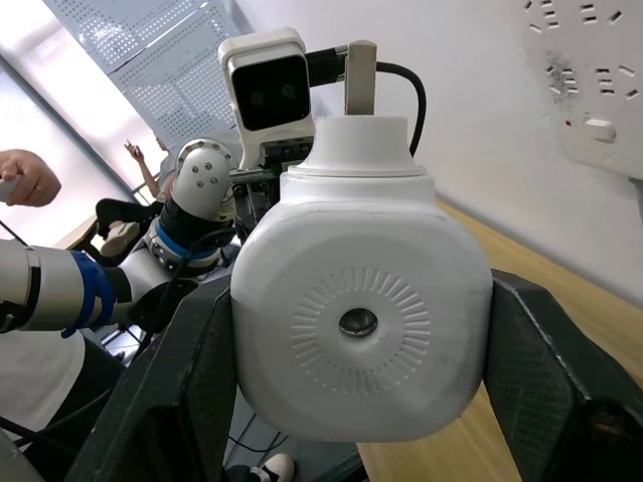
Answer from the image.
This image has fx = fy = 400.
Query: quick check: the mosquito repellent heater at (360, 317) or the spot at (127, 68) closer to cam? Reply in plain English.
Result: In the depth comparison of the mosquito repellent heater at (360, 317) and the spot at (127, 68), the closer one is the mosquito repellent heater at (360, 317).
Query: Which object has the greater depth, the spot at (1, 374) or the spot at (424, 427)? Reply in plain English.
Result: Out of the spot at (1, 374) and the spot at (424, 427), the one further from the camera is the spot at (1, 374).
Query: How far is the spot at (407, 256) from me, looking through this camera? Measure in millimeters. Reply in plain English.
Result: The z-distance from the camera to the spot at (407, 256) is 80 mm.
Query: How far is the spot at (254, 395) from me, looking through this camera? Measure in millimeters. Reply in plain English.
Result: The spot at (254, 395) has a depth from the camera of 87 mm.
Query: How far is the mosquito repellent heater at (360, 317) from the spot at (407, 256)? Measure in millimeters. Reply in plain English.
Result: Going straight from the mosquito repellent heater at (360, 317) to the spot at (407, 256) covers 18 mm.
Query: Please tell me the depth of the spot at (566, 47) as seen from the camera. Measure in millimeters. Reply in plain English.
Result: The spot at (566, 47) has a depth from the camera of 217 mm.
Query: What's the z-distance of the spot at (427, 336) from the camera? Measure in millimeters. Reply in plain English.
Result: The camera is separated from the spot at (427, 336) by 84 mm.
